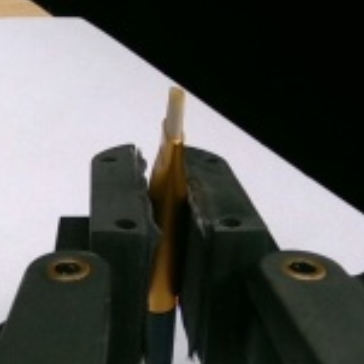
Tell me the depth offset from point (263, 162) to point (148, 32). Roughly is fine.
72 centimeters
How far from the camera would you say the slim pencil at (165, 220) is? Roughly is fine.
10 centimeters
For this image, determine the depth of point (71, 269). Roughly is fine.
7 centimeters
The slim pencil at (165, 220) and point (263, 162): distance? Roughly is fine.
39 centimeters
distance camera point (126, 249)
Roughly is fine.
8 centimeters
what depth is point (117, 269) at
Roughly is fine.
8 centimeters
